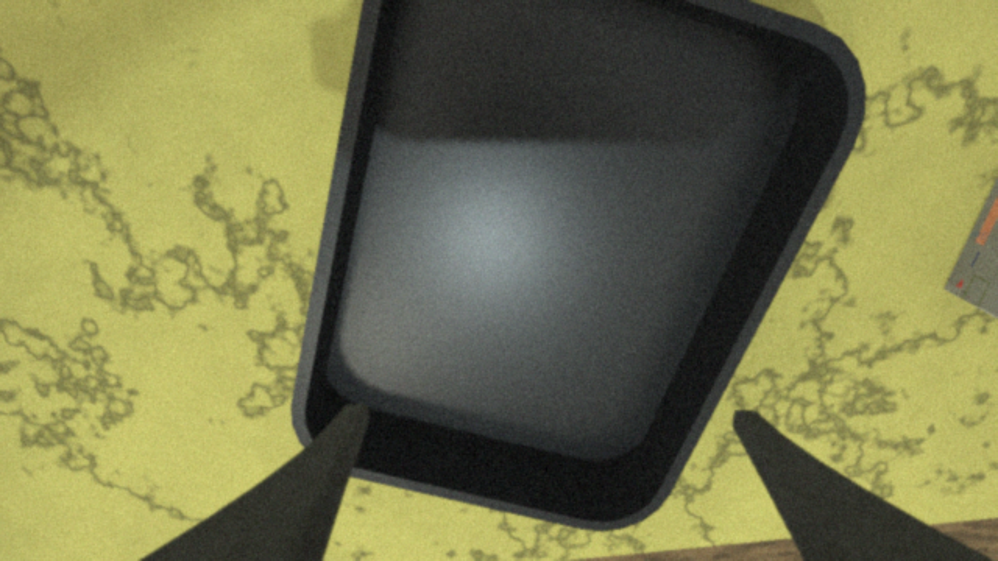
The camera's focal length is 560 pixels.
**Could you tell me the side and height adjustment to line the gripper up with the tray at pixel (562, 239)? Measure in inches.**
0.5 to the right, then 0.1 up

**Pixel (574, 198) is on the left or the right of the end effector?**
right

**After going 2.7 inches forward, am I still short of the tray? Return a boolean.**
True

**Homework: given the wrist camera view, must the robot's hand move up or down to point directly at pixel (577, 56)?**
up

**What left-right shift would put the TCP in line with pixel (60, 398)? Measure in inches.**
7.9 to the left

**Looking down the gripper's axis, how far ahead of the tips is pixel (574, 198)? Measure in inches.**
4.2

